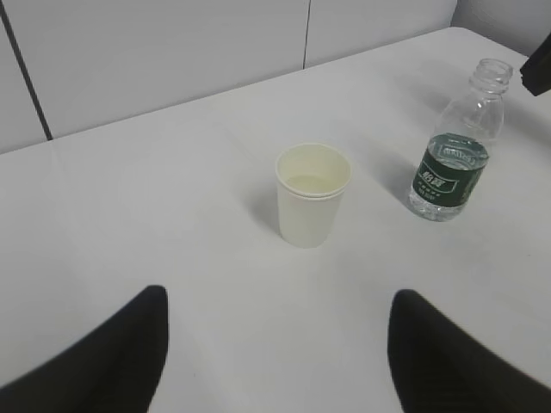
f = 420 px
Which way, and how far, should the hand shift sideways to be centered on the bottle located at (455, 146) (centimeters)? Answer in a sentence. To line the gripper up with the bottle located at (455, 146), it needs to move 17.1 cm right.
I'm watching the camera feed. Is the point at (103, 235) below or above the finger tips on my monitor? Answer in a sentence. The point at (103, 235) appears above the finger tips in the picture.
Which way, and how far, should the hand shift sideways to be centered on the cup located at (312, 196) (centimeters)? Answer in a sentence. To line the gripper up with the cup located at (312, 196), it needs to move 2.9 cm right.
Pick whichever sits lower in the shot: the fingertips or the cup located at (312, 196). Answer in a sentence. In the shot, the fingertips appear lower than the cup located at (312, 196).
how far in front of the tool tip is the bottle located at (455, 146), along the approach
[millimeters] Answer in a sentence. In the pointing direction, the distance still to close between the jaws and the bottle located at (455, 146) is 303 mm.
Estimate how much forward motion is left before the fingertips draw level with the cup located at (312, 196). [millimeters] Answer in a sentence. In the pointing direction, the distance still to close between the jaws and the cup located at (312, 196) is 246 mm.
